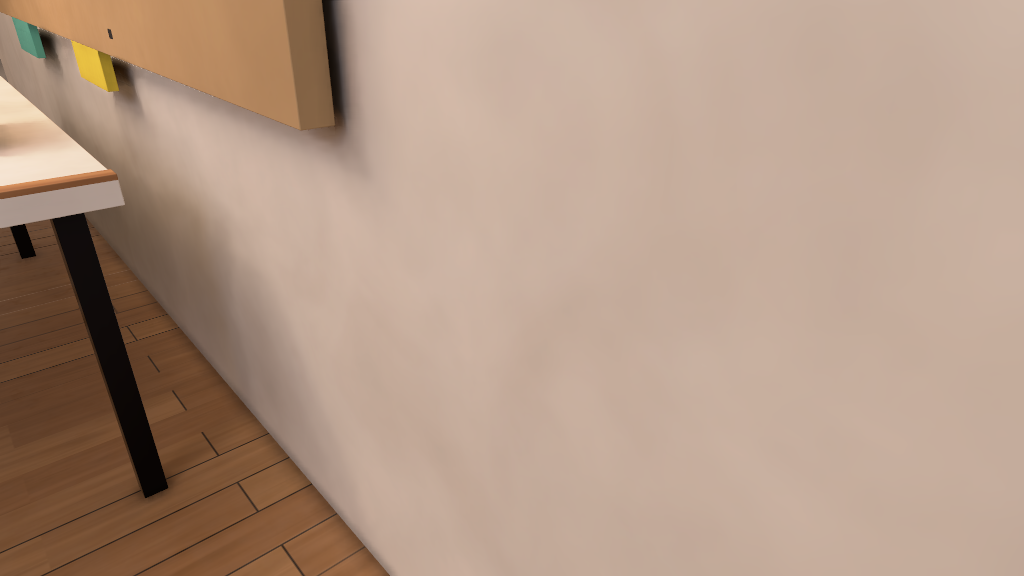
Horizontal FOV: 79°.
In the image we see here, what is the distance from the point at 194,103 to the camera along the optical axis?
1292 millimetres

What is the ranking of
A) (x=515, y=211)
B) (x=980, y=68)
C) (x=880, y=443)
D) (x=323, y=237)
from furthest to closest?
1. (x=323, y=237)
2. (x=515, y=211)
3. (x=880, y=443)
4. (x=980, y=68)

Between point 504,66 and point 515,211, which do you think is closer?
point 504,66

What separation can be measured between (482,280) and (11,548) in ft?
4.21

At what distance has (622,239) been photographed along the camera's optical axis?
541mm

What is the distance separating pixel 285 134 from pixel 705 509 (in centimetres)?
82.5

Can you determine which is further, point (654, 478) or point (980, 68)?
point (654, 478)

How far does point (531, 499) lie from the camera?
2.542 ft

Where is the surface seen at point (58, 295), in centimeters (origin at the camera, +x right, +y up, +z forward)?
(-166.2, -2.7, 228.1)

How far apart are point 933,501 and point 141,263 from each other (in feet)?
8.14

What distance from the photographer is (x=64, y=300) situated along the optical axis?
7.376 feet

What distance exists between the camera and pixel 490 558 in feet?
2.96

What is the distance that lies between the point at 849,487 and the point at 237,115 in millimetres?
1107

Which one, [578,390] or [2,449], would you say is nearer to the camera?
[578,390]

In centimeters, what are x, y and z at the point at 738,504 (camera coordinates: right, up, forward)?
(19.4, -18.5, 53.2)

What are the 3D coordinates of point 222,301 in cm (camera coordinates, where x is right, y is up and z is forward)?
(-73.8, -3.4, 158.8)

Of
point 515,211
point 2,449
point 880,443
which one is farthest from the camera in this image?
point 2,449

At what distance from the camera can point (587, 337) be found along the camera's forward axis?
61.2cm

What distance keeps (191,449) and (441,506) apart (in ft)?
3.00

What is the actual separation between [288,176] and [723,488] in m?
0.83

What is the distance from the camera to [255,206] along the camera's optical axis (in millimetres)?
1202

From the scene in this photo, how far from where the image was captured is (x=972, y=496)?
39.1 cm

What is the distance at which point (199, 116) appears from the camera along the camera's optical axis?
1.29 metres
